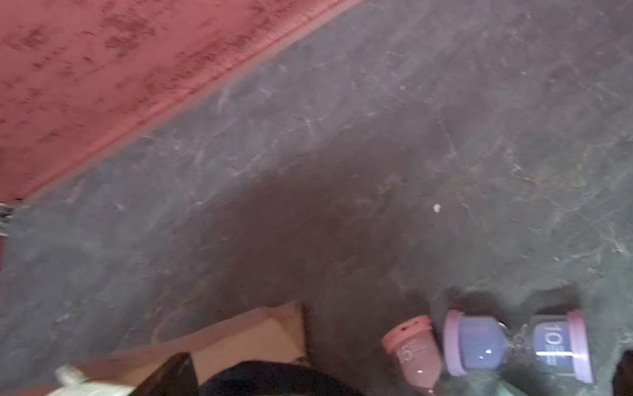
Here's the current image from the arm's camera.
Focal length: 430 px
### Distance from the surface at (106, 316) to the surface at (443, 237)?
approx. 44 cm

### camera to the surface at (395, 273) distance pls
approx. 40 cm

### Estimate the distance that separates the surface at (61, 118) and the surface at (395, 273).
approx. 54 cm

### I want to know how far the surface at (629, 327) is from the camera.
approx. 29 cm

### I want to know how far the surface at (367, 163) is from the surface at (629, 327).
approx. 27 cm

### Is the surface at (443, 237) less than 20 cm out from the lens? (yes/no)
no

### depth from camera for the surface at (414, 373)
approx. 34 cm

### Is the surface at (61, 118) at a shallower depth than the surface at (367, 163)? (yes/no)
no

